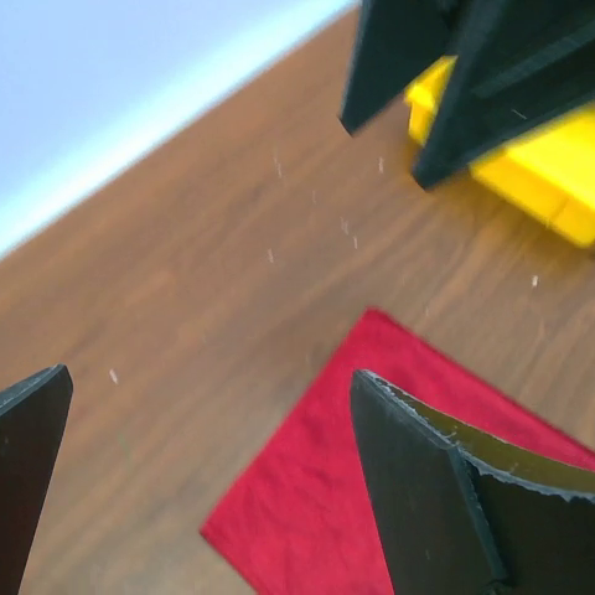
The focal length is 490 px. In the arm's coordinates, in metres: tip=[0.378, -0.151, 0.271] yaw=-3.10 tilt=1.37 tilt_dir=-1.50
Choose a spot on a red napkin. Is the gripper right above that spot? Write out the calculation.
Red napkin: pixel (294, 526)
Spot straight below the gripper: (263, 499)
Gap right in the image ~ 0.022 m
Gap up in the image ~ -0.019 m
Image right, in the arm's axes = (cos(yaw), sin(yaw)) = (cos(-3.10), sin(-3.10)) = (-0.999, -0.042)
Image up, in the arm's axes = (-sin(yaw), cos(yaw)) = (0.042, -0.999)
Move = gap right * image right + gap up * image up = 0.022 * (-0.999, -0.042) + (-0.019) * (0.042, -0.999) = (-0.023, 0.018) m
Goal = tip + move = (0.378, -0.151) + (-0.023, 0.018) = (0.355, -0.133) m
Length of the move = sqrt((-0.023)**2 + 0.018**2) = 0.029 m
Lined up (within 0.02 m)? 0.029 >= 0.02, so no
